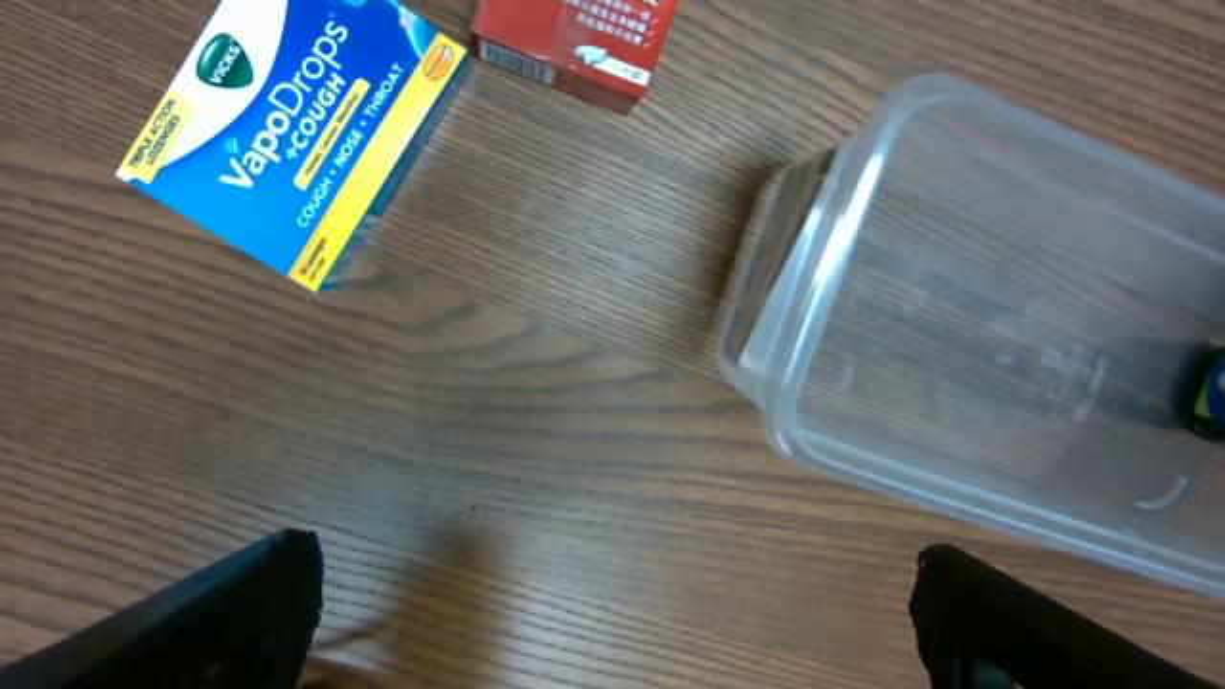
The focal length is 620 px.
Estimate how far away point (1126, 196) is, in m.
0.319
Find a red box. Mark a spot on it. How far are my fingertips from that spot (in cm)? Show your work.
Where the fingertips would meet: pixel (608, 567), depth: about 9.5 cm
Red box: pixel (580, 44), depth: about 24.1 cm
Forward = object depth - fingertip depth = 24.1 - 9.5 = 14.6 cm
Right of the fingertips: about -1.2 cm
Down from the fingertips: about -15.1 cm
Distance = sqrt(forward^2 + right^2 + down^2) = sqrt(14.6^2 + (-1.2)^2 + (-15.1)^2) = 21.0 cm
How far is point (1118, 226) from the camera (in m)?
0.320
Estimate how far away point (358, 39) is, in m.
0.232
